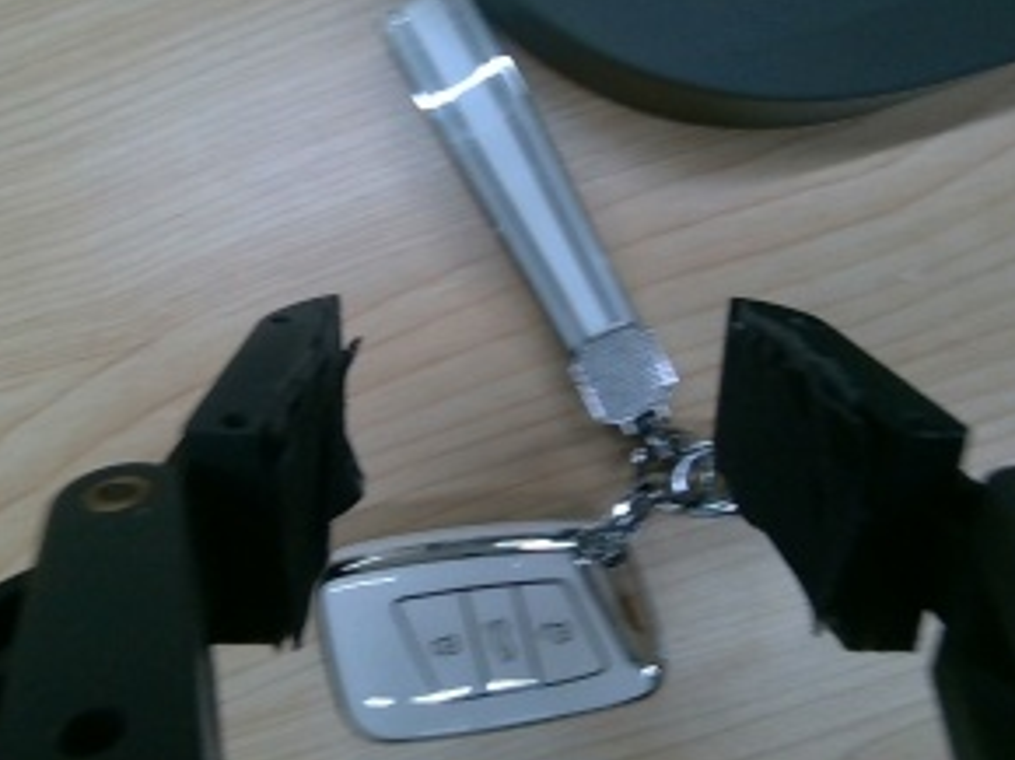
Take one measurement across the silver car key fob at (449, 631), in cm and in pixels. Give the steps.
Actual size ≈ 6.4 cm
Edge pixels: (328, 650), (643, 602)
Apparent size = √((643 − 328)² + (650 − 602)²) = 319 px
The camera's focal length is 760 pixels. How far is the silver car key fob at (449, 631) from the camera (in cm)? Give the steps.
Distance from the camera = focal length × actual size ÷ apparent size = 760 × 6.4 ÷ 319 = 15.2 cm
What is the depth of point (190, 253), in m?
0.163
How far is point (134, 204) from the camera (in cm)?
16.3
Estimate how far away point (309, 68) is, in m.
0.157
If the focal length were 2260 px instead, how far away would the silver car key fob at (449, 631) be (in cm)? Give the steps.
Distance from the camera = focal length × actual size ÷ apparent size = 2260 × 6.4 ÷ 319 = 45.3 cm
